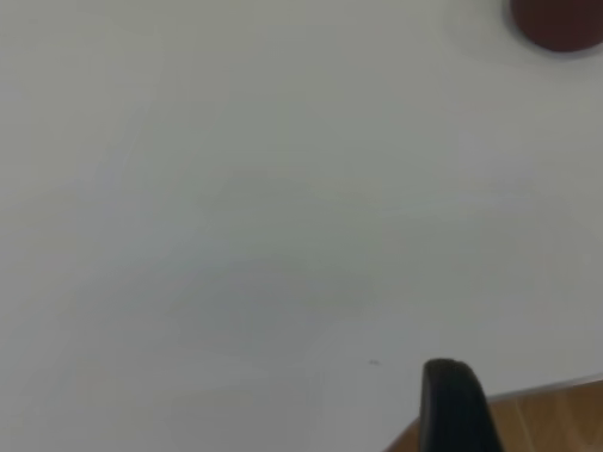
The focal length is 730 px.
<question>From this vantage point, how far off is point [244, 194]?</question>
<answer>roughly 0.543 m</answer>
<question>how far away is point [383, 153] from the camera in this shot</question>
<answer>roughly 0.557 m</answer>
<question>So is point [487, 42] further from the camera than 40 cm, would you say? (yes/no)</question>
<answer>yes</answer>
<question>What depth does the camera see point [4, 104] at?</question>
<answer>roughly 0.581 m</answer>
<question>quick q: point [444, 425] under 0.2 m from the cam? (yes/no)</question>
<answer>yes</answer>
